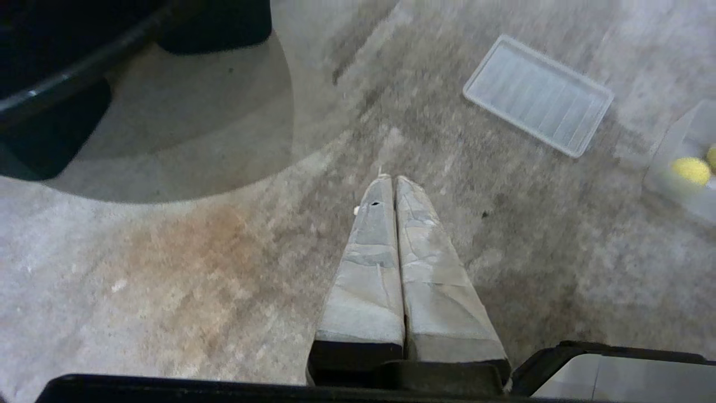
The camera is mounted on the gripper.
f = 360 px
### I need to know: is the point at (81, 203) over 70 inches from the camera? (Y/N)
N

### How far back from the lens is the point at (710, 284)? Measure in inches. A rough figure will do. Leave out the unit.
25

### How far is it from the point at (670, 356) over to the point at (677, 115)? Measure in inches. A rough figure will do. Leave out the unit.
24

